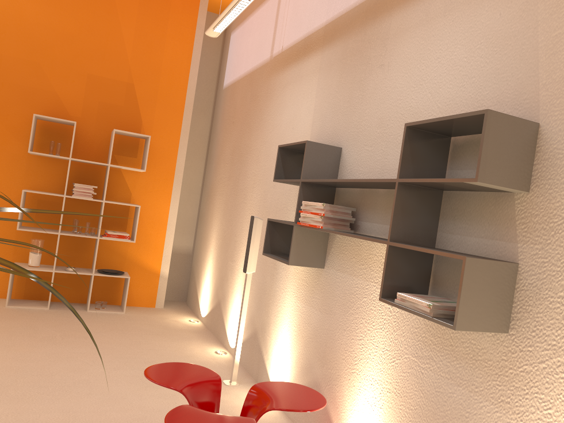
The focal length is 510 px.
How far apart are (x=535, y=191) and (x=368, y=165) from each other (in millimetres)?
1189

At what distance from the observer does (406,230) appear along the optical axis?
7.41 feet

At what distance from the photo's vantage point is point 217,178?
6071 mm

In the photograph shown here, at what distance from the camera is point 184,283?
682 cm

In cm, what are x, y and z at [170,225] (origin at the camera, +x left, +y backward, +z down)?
(136, -621, 16)

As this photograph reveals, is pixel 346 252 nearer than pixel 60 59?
Yes

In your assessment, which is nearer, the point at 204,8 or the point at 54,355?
the point at 54,355

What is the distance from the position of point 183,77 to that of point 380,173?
13.2ft

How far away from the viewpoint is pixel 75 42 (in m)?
5.70

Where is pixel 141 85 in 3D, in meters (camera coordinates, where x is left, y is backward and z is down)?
(1.64, -5.99, -1.48)

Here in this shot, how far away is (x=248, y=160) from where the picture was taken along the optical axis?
506 centimetres

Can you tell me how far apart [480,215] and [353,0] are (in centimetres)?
198

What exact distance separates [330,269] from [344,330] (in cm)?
42

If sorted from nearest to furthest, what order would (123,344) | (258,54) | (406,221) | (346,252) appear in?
(406,221) < (346,252) < (123,344) < (258,54)

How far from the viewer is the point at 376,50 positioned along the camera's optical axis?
3051mm

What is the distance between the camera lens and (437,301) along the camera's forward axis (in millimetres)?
2027

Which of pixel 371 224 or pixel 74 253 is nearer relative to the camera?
pixel 371 224

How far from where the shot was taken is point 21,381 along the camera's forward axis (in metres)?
3.43

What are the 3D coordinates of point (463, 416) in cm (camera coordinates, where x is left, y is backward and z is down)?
(-72, -203, 82)

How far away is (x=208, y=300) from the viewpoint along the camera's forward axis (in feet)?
18.7

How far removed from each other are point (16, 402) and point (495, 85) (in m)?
3.17

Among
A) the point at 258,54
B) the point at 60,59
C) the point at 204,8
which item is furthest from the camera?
the point at 204,8

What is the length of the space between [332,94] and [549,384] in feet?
7.73
